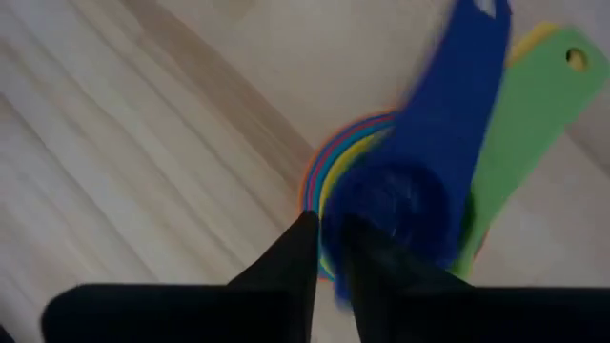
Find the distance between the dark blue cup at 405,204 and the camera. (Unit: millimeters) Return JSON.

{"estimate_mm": 121}

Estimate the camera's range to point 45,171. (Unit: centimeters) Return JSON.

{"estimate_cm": 22.7}

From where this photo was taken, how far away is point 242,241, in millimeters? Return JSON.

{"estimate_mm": 207}

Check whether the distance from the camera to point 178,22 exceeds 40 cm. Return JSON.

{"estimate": false}

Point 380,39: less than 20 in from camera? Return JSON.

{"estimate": true}

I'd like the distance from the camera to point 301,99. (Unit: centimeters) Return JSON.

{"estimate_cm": 19.6}

